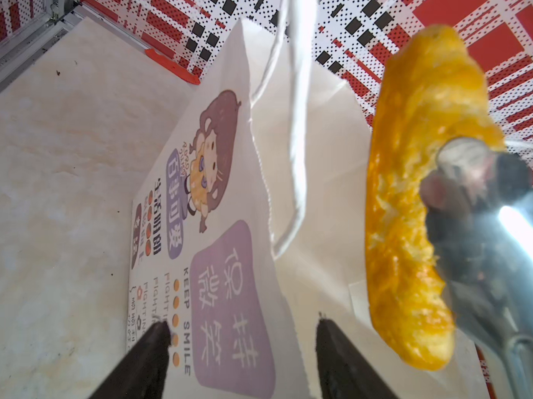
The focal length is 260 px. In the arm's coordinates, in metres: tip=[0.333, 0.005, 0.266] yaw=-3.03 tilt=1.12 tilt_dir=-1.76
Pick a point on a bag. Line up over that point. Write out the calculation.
Bag: pixel (218, 219)
Spot straight below the gripper: (198, 344)
Error right in the image ≈ -0.010 m (measured in the arm's xy plane; from this camera angle, the point appears right of the landing spot)
Error up in the image ≈ 0.044 m
Image right, in the arm's axes = (cos(yaw), sin(yaw)) = (cos(-3.03), sin(-3.03)) = (-0.994, -0.111)
Image up, in the arm's axes = (-sin(yaw), cos(yaw)) = (0.111, -0.994)
Move = error right × image right + error up × image up = -0.010 × (-0.994, -0.111) + 0.044 × (0.111, -0.994) = (0.015, -0.043) m
New position = tip + move = (0.333, 0.005) + (0.015, -0.043) = (0.348, -0.038) m
Distance to move = √(0.015² + (-0.043)²) = 0.046 m
Lined up already (within 0.02 m)? 0.046 ≥ 0.02, so no
